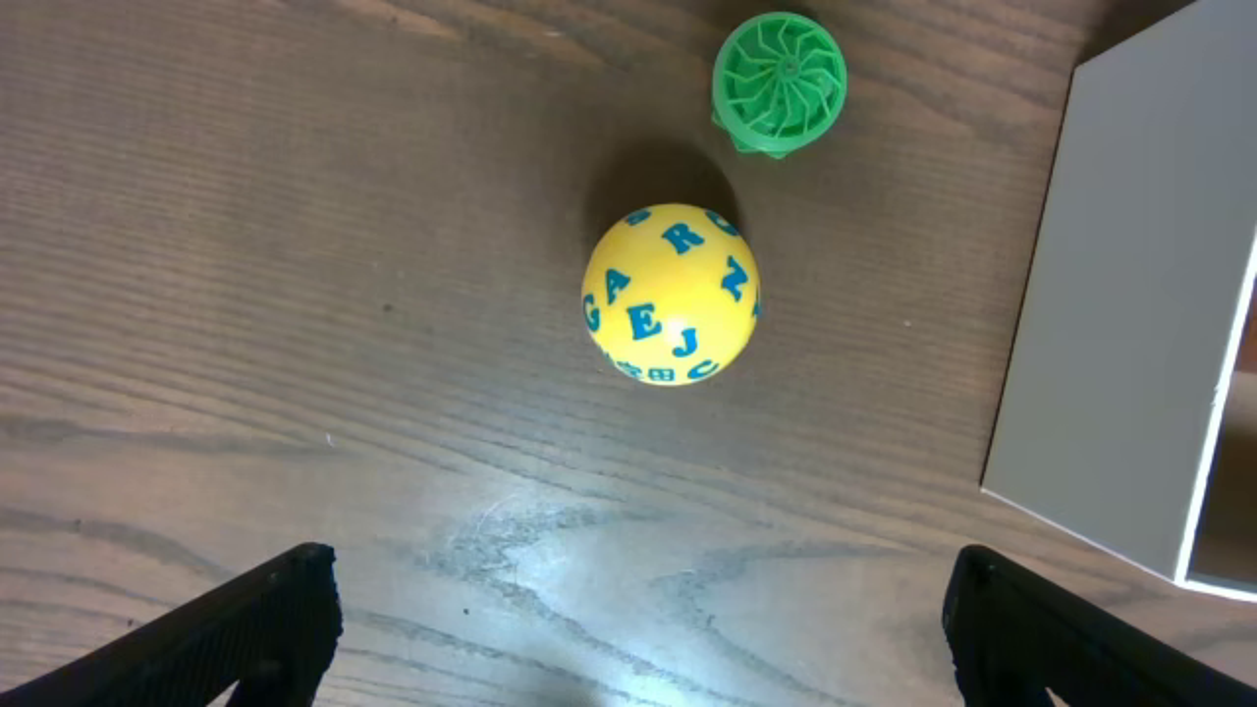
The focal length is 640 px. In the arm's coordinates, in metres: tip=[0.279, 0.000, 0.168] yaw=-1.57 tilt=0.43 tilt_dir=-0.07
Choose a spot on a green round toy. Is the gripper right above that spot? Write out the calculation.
Green round toy: at (778, 77)
Going straight down, the gripper lands at: (617, 420)
Gap right in the picture: about 0.060 m
Gap up in the picture: about 0.135 m
Picture right, in the arm's axes = (cos(yaw), sin(yaw)) = (cos(-1.57), sin(-1.57)) = (0.001, -1.000)
Picture up, in the arm's axes = (-sin(yaw), cos(yaw)) = (1.000, 0.001)
Move = gap right * picture right + gap up * picture up = 0.060 * (0.001, -1.000) + 0.135 * (1.000, 0.001) = (0.135, -0.060) m
Target = tip + move = (0.279, 0.000) + (0.135, -0.060) = (0.414, -0.060) m
Distance to move = sqrt(0.135^2 + (-0.060)^2) = 0.148 m
Lined up (within 0.02 m)? 0.148 >= 0.02, so no
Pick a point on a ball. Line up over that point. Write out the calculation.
Ball: at (670, 293)
Going straight down, the gripper lands at: (617, 420)
Gap right in the picture: about 0.016 m
Gap up in the picture: about 0.050 m
Picture right, in the arm's axes = (cos(yaw), sin(yaw)) = (cos(-1.57), sin(-1.57)) = (0.001, -1.000)
Picture up, in the arm's axes = (-sin(yaw), cos(yaw)) = (1.000, 0.001)
Move = gap right * picture right + gap up * picture up = 0.016 * (0.001, -1.000) + 0.050 * (1.000, 0.001) = (0.050, -0.016) m
Target = tip + move = (0.279, 0.000) + (0.050, -0.016) = (0.329, -0.016) m
Distance to move = sqrt(0.050^2 + (-0.016)^2) = 0.052 m
Lined up to begin with (within 0.02 m)? 0.052 >= 0.02, so no
